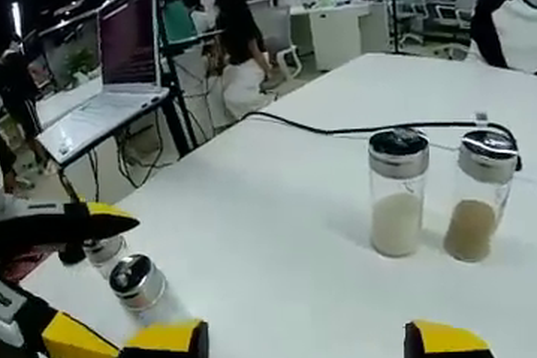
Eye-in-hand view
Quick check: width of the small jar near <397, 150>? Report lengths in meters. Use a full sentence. The real width of the small jar near <397, 150> is roughly 0.048 m.
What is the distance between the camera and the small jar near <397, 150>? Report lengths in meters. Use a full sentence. The small jar near <397, 150> appears at a camera distance of 0.251 m.
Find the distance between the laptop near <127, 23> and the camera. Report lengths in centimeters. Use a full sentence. The camera is separated from the laptop near <127, 23> by 54.4 cm.
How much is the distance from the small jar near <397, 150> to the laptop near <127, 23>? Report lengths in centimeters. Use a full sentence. As the crow flies, the small jar near <397, 150> to the laptop near <127, 23> is 63.5 cm.
